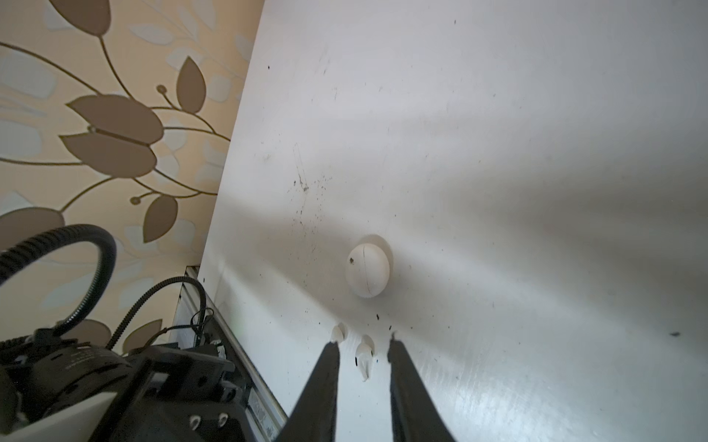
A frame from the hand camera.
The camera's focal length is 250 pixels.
> Camera distance of the shut white round case at x=368, y=270? Reply in plain English.
About 0.236 metres from the camera.
> Estimate the true distance between the shut white round case at x=368, y=270 and the white earbud at x=364, y=357. Reply in plain English.
~0.080 metres
> The white earbud at x=364, y=357 is how far from the camera? Reply in plain English.
0.240 metres.
